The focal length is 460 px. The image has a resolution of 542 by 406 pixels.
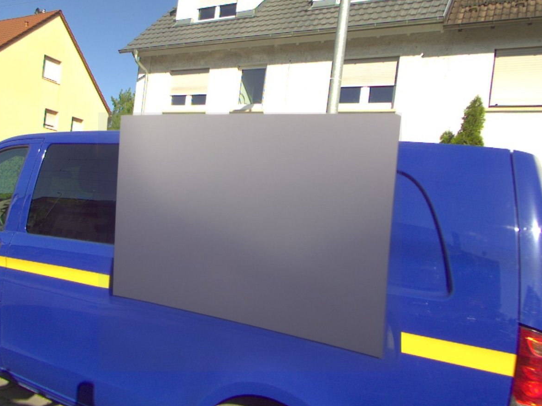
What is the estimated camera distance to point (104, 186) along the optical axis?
2.37 m

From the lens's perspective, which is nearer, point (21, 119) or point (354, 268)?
point (354, 268)

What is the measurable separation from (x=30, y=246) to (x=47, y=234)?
0.17 meters

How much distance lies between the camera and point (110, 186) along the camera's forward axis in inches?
94.2

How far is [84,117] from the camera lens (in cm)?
2612

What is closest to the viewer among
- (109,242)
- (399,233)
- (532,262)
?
(532,262)

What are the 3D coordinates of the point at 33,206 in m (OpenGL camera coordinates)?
(-1.51, -0.02, -2.74)

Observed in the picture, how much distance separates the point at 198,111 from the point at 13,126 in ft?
44.8

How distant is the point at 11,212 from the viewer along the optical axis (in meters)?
2.75

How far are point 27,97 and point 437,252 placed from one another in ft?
83.5

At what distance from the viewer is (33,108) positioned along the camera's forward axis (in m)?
23.1

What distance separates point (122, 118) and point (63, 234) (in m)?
62.8

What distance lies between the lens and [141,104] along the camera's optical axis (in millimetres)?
15082

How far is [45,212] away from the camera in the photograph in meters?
2.74

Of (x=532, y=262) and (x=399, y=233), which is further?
(x=399, y=233)

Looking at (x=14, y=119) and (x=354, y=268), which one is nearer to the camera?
(x=354, y=268)

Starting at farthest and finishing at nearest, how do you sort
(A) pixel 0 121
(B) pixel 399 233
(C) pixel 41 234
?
(A) pixel 0 121 → (C) pixel 41 234 → (B) pixel 399 233

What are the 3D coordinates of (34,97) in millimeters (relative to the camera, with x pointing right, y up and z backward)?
(-12554, 5373, -23100)

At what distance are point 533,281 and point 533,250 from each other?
106 mm

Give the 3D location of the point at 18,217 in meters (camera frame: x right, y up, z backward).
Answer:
(-1.60, -0.09, -2.74)

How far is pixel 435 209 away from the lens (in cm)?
179

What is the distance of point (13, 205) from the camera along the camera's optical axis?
2.79 metres

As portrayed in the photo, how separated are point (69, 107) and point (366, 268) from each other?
26.8 m
